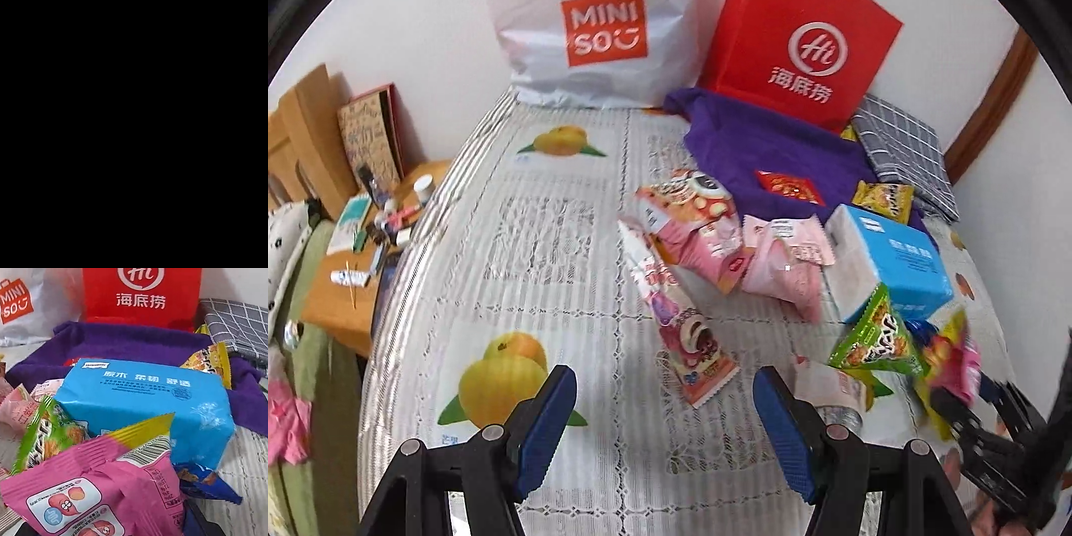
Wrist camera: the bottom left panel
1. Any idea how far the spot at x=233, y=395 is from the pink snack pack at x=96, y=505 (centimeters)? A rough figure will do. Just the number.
21
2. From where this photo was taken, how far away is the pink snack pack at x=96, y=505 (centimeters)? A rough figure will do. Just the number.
8
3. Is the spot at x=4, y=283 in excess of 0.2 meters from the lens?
yes
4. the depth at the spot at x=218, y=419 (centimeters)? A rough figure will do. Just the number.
16
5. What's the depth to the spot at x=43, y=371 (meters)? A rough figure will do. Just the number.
0.26
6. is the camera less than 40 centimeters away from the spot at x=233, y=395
yes
